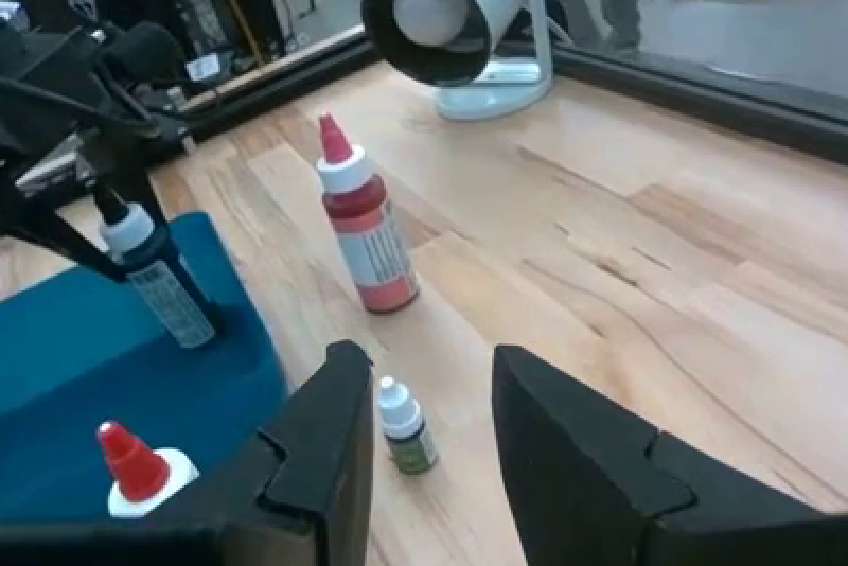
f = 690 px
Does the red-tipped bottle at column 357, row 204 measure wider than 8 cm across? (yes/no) No
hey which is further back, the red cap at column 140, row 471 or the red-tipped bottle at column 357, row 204 My answer is the red-tipped bottle.
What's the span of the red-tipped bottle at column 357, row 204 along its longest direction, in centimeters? Around 11.9 cm, longest side.
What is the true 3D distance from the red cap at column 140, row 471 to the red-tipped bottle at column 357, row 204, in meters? About 0.194 m.
